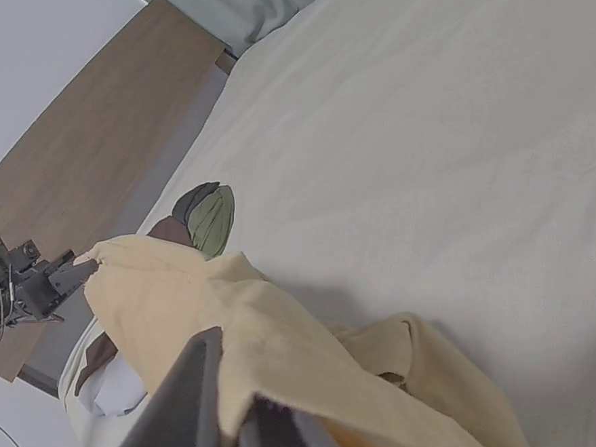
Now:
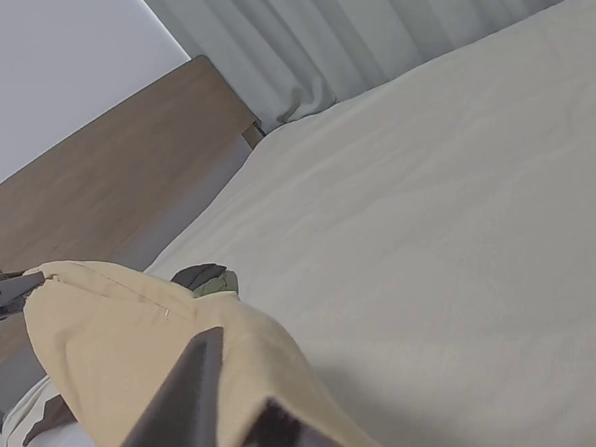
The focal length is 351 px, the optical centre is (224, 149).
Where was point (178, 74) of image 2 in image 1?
[139, 21]
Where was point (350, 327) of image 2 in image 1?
[333, 198]
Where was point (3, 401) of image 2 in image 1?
[53, 368]
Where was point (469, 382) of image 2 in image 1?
[444, 216]
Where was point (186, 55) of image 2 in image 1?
[142, 0]
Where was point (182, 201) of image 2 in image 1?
[172, 140]
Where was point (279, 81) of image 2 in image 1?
[239, 3]
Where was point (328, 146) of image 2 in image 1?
[296, 51]
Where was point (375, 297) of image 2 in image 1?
[351, 166]
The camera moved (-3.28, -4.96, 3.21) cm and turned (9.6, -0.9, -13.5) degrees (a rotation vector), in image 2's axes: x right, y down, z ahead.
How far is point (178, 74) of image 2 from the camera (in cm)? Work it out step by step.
Same point in image 1: (139, 21)
Lens distortion: too large to triangulate
Depth by eye ~ 144.5 cm
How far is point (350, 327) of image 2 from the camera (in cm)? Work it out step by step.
Same point in image 1: (333, 198)
Lens distortion: too large to triangulate
Depth by eye ~ 38.1 cm
